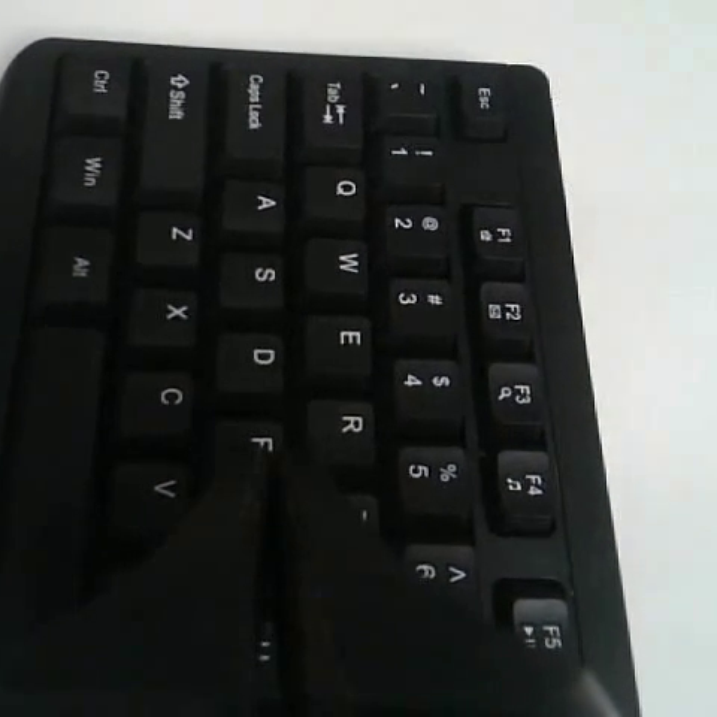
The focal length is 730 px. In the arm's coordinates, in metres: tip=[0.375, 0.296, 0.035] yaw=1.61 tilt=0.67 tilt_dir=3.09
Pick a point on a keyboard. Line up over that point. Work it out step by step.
Keyboard: pixel (174, 194)
Where the gripper would land: (256, 540)
Offset right in the picture ≈ -0.020 m
Offset up in the picture ≈ 0.075 m
Picture right, in the arm's axes = (cos(yaw), sin(yaw)) = (cos(1.61), sin(1.61)) = (-0.039, 0.999)
Picture up, in the arm's axes = (-sin(yaw), cos(yaw)) = (-0.999, -0.039)
Move = offset right × picture right + offset up × picture up = -0.020 × (-0.039, 0.999) + 0.075 × (-0.999, -0.039) = (-0.074, -0.023) m
Target = tip + move = (0.375, 0.296) + (-0.074, -0.023) = (0.301, 0.273) m
Length of the move = √((-0.074)² + (-0.023)²) = 0.077 m
Already lined up (within 0.02 m)? 0.077 ≥ 0.02, so no
